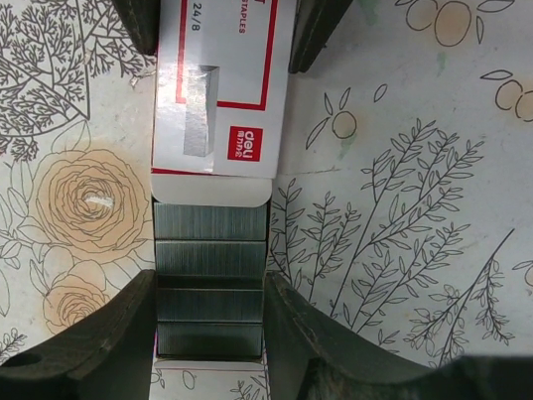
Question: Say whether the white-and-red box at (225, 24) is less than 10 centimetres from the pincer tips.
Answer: Yes

